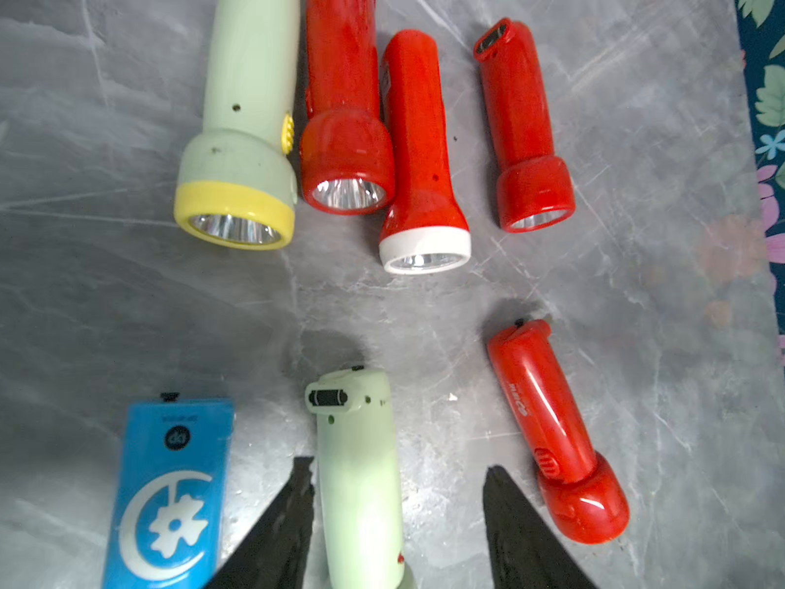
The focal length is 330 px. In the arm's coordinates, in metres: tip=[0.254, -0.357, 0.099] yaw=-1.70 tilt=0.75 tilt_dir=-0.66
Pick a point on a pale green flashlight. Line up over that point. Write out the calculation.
Pale green flashlight: pixel (358, 460)
Spot straight below the gripper: (354, 440)
Offset right in the image ≈ 0.002 m
Offset up in the image ≈ -0.008 m
Image right, in the arm's axes = (cos(yaw), sin(yaw)) = (cos(-1.70), sin(-1.70)) = (-0.129, -0.992)
Image up, in the arm's axes = (-sin(yaw), cos(yaw)) = (0.992, -0.129)
Move = offset right * image right + offset up * image up = 0.002 * (-0.129, -0.992) + (-0.008) * (0.992, -0.129) = (-0.008, -0.001) m
Goal = tip + move = (0.254, -0.357) + (-0.008, -0.001) = (0.246, -0.358) m
Distance to move = sqrt((-0.008)^2 + (-0.001)^2) = 0.008 m
Lined up already (within 0.02 m)? 0.008 < 0.02, so yes
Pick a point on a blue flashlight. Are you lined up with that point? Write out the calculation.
Blue flashlight: pixel (169, 485)
Spot straight below the gripper: (354, 440)
Offset right in the image ≈ -0.065 m
Offset up in the image ≈ -0.009 m
Image right, in the arm's axes = (cos(yaw), sin(yaw)) = (cos(-1.70), sin(-1.70)) = (-0.129, -0.992)
Image up, in the arm's axes = (-sin(yaw), cos(yaw)) = (0.992, -0.129)
Move = offset right * image right + offset up * image up = -0.065 * (-0.129, -0.992) + (-0.009) * (0.992, -0.129) = (-0.001, 0.066) m
Goal = tip + move = (0.254, -0.357) + (-0.001, 0.066) = (0.253, -0.291) m
Distance to move = sqrt((-0.001)^2 + 0.066^2) = 0.066 m
Lined up (within 0.02 m)? 0.066 >= 0.02, so no
